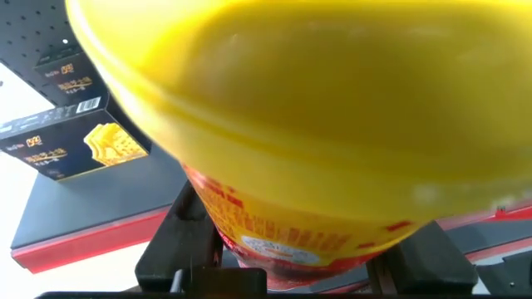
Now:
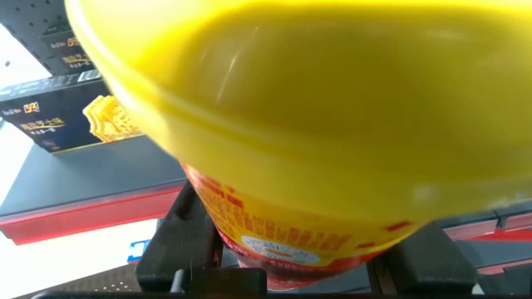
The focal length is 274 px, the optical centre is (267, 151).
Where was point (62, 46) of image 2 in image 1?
[56, 74]
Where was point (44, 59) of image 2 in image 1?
[39, 87]
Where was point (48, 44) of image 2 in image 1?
[42, 74]
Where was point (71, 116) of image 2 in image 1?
[73, 146]
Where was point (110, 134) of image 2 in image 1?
[112, 159]
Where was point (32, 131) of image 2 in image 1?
[37, 163]
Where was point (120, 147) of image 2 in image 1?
[123, 169]
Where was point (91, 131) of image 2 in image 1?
[93, 157]
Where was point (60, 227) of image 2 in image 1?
[73, 253]
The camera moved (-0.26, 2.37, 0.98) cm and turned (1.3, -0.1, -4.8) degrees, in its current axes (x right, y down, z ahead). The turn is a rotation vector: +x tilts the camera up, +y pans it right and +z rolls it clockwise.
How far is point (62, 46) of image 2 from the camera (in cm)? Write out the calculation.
Same point in image 1: (56, 74)
Lens distortion: small
Without the rotation = (56, 74) rotated by (-1.3, 0.1, 4.8) degrees = (65, 64)
Disparity in y = 64 - 46 = 18 px
Pixels from centre = 64 - 151 = -87 px
Depth = (focal length · move down - pixels from centre · move ahead) / disparity = (274 · 2.37 - (-87) · 0.98) / 18 = (649.38 - (-85.26)) / 18 = 734.64 / 18 = 40.8 cm
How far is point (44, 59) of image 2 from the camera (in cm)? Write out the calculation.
Same point in image 1: (39, 87)
Lens distortion: small
Without the rotation = (39, 87) rotated by (-1.3, 0.1, 4.8) degrees = (47, 75)
Disparity in y = 75 - 59 = 16 px
Pixels from centre = 75 - 151 = -76 px
Depth = (focal length · move down - pixels from centre · move ahead) / disparity = (274 · 2.37 - (-76) · 0.98) / 16 = (649.38 - (-74.48)) / 16 = 723.86 / 16 = 45.2 cm
